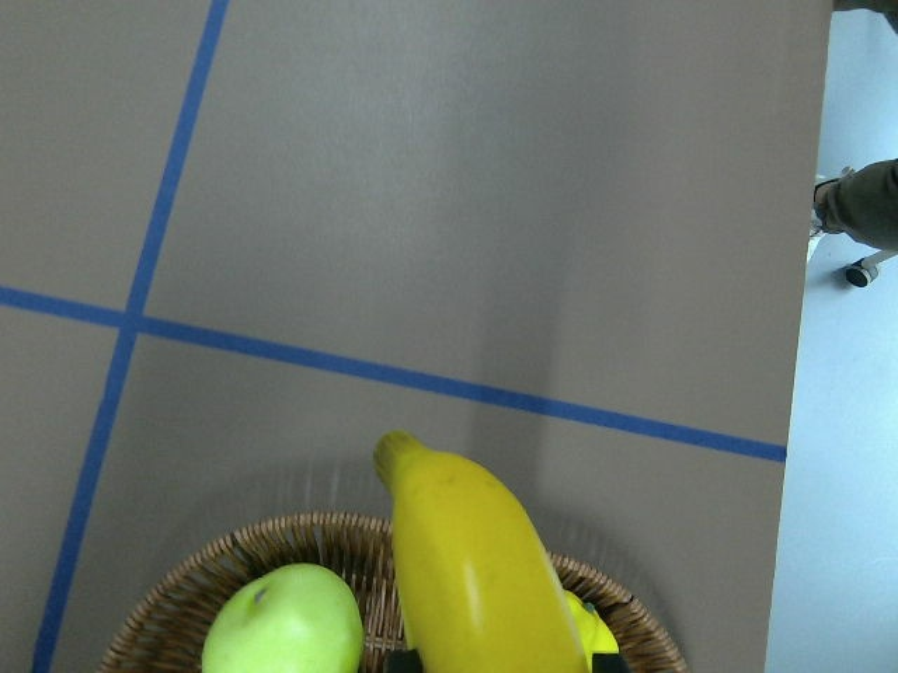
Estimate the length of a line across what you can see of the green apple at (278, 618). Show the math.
Real size ≈ 7.1 cm
Endpoints: (216, 618), (361, 618)
Size in pixels = 361 - 216 = 145 px
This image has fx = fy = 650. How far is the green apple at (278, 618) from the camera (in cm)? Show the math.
Distance from the camera = focal length · real size / size in pixels = 650 · 7.1 / 145 = 31.8 cm
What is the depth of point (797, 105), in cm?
44.1
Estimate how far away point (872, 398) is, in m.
1.332
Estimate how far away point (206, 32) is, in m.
0.401
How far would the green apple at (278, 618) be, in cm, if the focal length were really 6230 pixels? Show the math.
Distance from the camera = focal length · real size / size in pixels = 6230 · 7.1 / 145 = 305.1 cm
